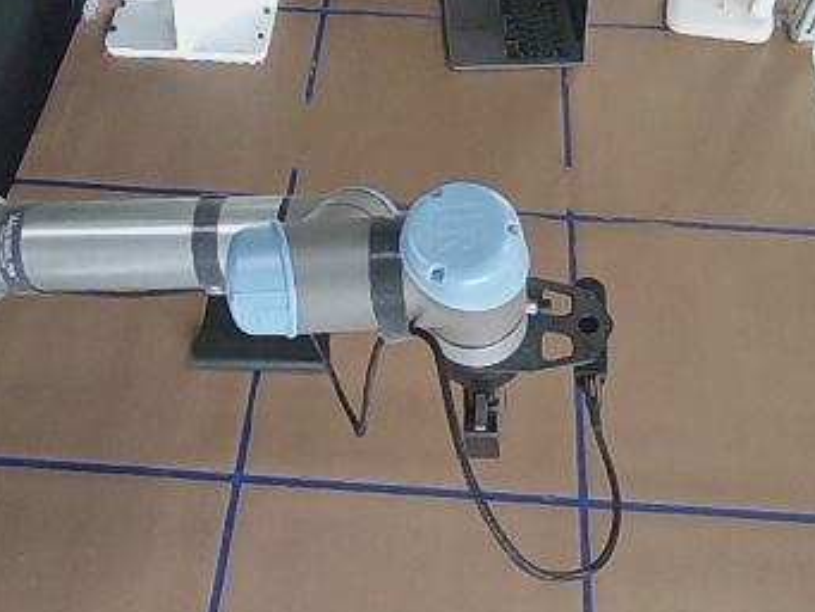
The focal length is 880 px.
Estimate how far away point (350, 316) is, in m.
0.56
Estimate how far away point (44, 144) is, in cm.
131.3
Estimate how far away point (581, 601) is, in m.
0.95
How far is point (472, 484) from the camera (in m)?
1.02
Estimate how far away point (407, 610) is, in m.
0.94
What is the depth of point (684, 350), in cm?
112.1
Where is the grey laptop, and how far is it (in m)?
(529, 3), 1.495 m
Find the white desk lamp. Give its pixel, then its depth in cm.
(694, 10), 145.4 cm
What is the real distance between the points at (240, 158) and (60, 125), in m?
0.28
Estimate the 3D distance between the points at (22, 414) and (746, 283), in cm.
94.1
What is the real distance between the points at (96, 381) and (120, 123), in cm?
43.2
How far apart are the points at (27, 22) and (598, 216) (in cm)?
101.3
